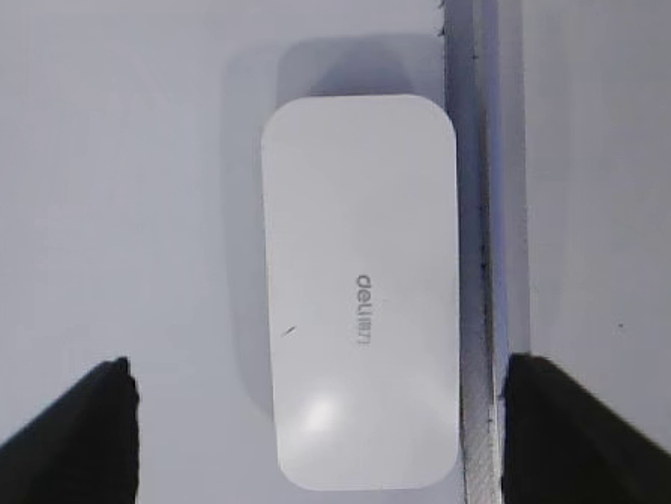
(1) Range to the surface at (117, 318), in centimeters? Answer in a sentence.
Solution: The distance between the lens and the surface at (117, 318) is 27.0 cm.
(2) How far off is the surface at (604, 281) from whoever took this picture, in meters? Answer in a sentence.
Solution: The camera is separated from the surface at (604, 281) by 0.277 m.
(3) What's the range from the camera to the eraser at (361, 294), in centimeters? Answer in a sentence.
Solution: Measured from the camera, the eraser at (361, 294) is 23.6 cm away.
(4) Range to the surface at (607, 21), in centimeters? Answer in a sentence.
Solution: Measured from the camera, the surface at (607, 21) is 26.1 cm away.
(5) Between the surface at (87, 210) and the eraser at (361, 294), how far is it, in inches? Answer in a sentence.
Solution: The direct distance between the eraser at (361, 294) and the surface at (87, 210) works out to 4.1 in.
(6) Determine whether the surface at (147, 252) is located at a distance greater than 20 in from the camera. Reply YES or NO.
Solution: NO
